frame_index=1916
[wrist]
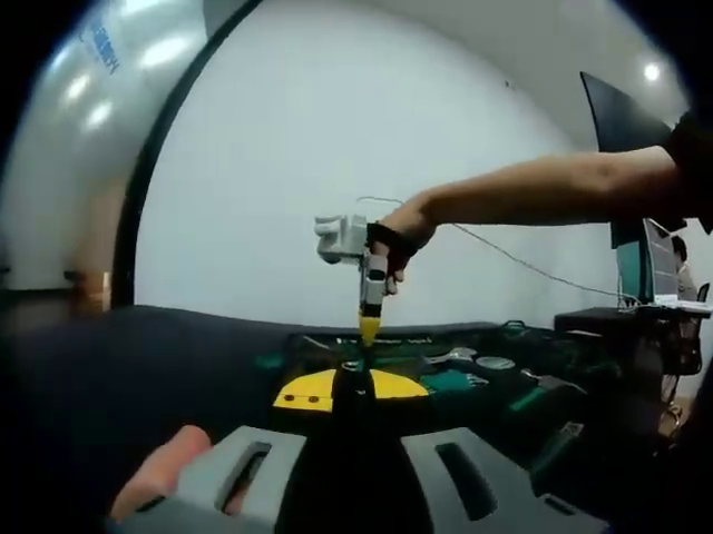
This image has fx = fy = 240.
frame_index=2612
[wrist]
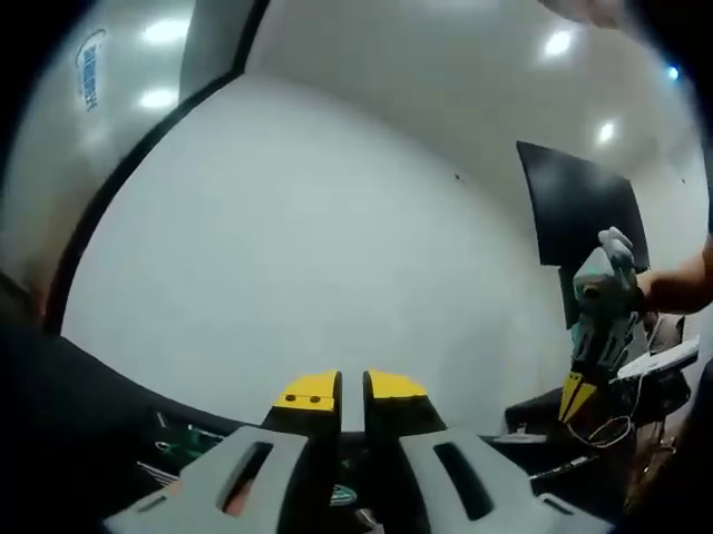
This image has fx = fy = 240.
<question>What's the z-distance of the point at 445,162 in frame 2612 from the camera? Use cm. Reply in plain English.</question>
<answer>The point at 445,162 in frame 2612 sits about 156.0 centimetres away.</answer>
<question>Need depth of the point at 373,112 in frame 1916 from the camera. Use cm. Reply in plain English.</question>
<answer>About 70.7 centimetres from the camera.</answer>
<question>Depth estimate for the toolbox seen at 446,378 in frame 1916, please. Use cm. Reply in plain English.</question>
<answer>Looks like 21.2 centimetres.</answer>
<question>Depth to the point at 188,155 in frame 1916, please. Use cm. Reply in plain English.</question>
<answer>The camera is 51.2 centimetres from the point at 188,155 in frame 1916.</answer>
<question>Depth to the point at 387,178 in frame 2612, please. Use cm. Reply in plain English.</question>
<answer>About 111.9 centimetres from the camera.</answer>
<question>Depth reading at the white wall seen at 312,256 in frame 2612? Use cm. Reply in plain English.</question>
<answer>That's 75.3 centimetres.</answer>
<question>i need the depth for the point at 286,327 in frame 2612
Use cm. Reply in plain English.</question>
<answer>The depth is 62.4 centimetres.</answer>
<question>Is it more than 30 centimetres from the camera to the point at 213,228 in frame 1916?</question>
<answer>Yes</answer>
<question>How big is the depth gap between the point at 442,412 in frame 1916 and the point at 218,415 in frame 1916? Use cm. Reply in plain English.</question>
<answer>by 3.4 centimetres</answer>
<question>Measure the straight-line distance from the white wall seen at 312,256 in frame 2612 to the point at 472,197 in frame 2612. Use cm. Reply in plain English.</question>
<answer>The distance is about 133.7 centimetres.</answer>
